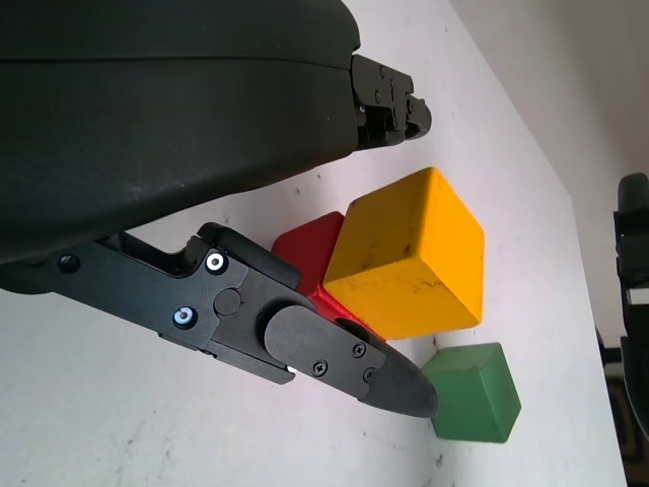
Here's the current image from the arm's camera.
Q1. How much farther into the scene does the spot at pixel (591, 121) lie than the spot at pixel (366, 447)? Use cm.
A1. 35.3 cm

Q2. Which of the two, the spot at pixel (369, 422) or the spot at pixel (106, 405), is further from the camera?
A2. the spot at pixel (369, 422)

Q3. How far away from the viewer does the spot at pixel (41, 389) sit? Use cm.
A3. 12.0 cm

